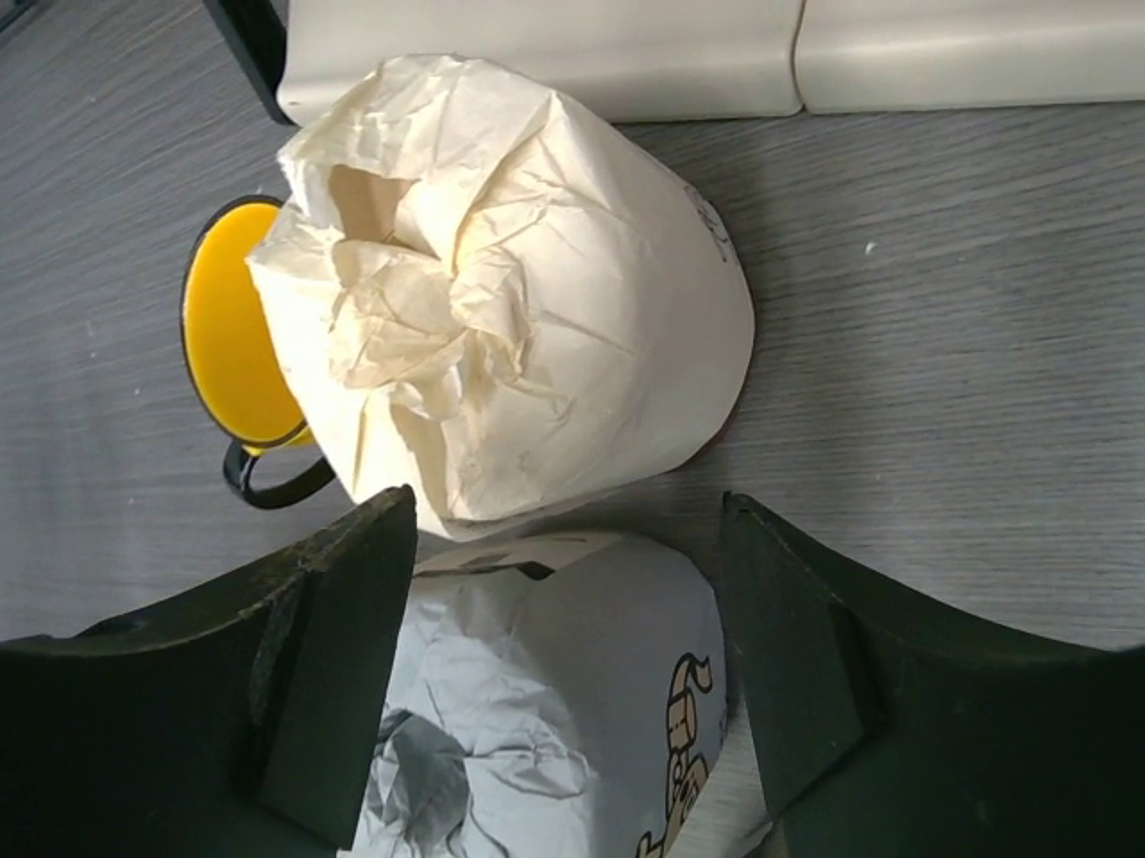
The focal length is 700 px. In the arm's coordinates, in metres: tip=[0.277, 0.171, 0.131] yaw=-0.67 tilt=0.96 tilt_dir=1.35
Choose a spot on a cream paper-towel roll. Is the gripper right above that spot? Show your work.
Cream paper-towel roll: at (519, 302)
Spot straight below the gripper: (738, 467)
Gap right in the picture ≈ -0.010 m
Gap up in the picture ≈ 0.045 m
Picture right, in the arm's axes = (cos(yaw), sin(yaw)) = (cos(-0.67), sin(-0.67)) = (0.784, -0.621)
Picture up, in the arm's axes = (-sin(yaw), cos(yaw)) = (0.621, 0.784)
Move = gap right × picture right + gap up × picture up = -0.010 × (0.784, -0.621) + 0.045 × (0.621, 0.784) = (0.020, 0.041) m
Target = tip + move = (0.277, 0.171) + (0.020, 0.041) = (0.297, 0.212) m
Distance to move = √(0.020² + 0.041²) = 0.046 m
Lined up (within 0.02 m)? 0.046 ≥ 0.02, so no
